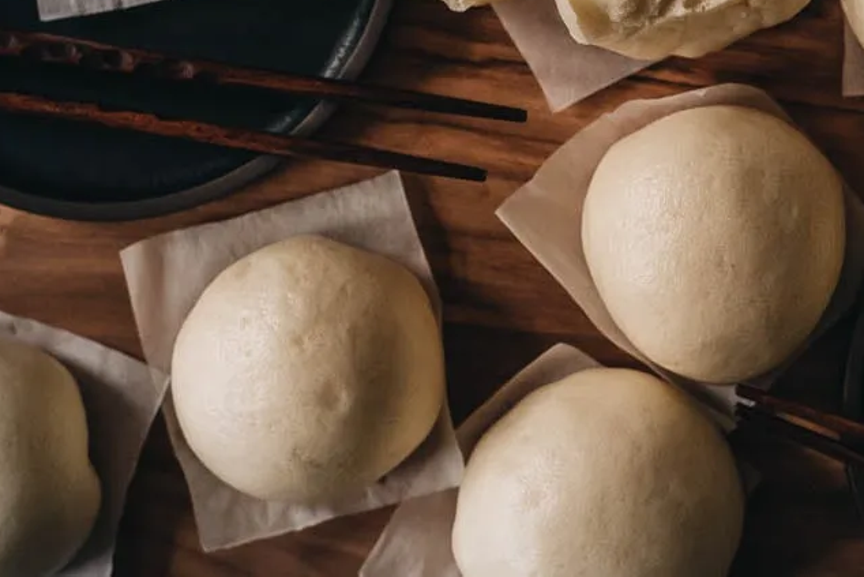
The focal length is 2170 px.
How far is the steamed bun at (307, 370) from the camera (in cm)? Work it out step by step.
Edge pixels: (169, 370), (445, 370)
Physical size ≈ 7.4 cm
Size in the image = 445 - 169 = 276 px
Distance = focal length × physical size / size in the image = 2170 × 7.4 / 276 = 58.2 cm
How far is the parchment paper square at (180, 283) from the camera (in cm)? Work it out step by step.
Edge pixels: (258, 210), (341, 517)
Physical size ≈ 8.9 cm
Size in the image = √((341 - 258)² + (517 - 210)²) = 318 px
Distance = focal length × physical size / size in the image = 2170 × 8.9 / 318 = 60.7 cm
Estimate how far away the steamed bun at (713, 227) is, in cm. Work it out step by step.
Edge pixels: (714, 104), (714, 384)
Physical size ≈ 7.3 cm
Size in the image = 384 - 104 = 280 px
Distance = focal length × physical size / size in the image = 2170 × 7.3 / 280 = 56.6 cm
